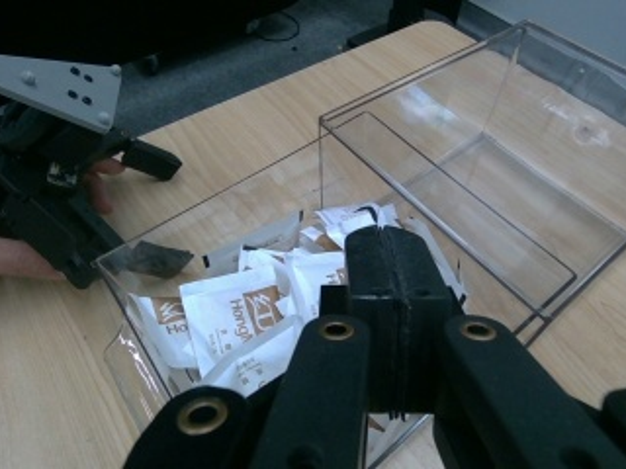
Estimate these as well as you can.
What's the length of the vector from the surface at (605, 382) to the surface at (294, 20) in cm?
The distance separating the surface at (605, 382) and the surface at (294, 20) is roughly 169.8 centimetres.
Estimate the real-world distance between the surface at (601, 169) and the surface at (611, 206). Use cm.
Going straight from the surface at (601, 169) to the surface at (611, 206) covers 3.5 centimetres.
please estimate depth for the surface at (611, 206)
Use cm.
The depth of the surface at (611, 206) is 32.6 centimetres.
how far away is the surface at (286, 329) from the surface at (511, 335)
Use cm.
From the surface at (511, 335) to the surface at (286, 329) it is 13.9 centimetres.
